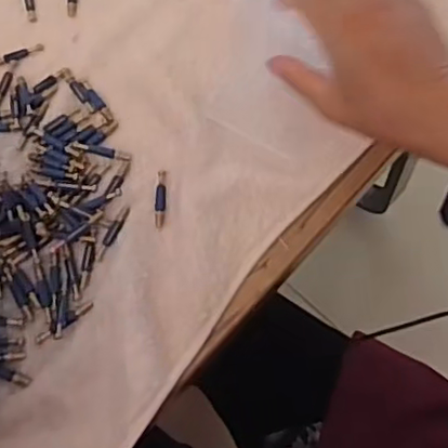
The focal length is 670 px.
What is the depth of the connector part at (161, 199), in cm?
45.7
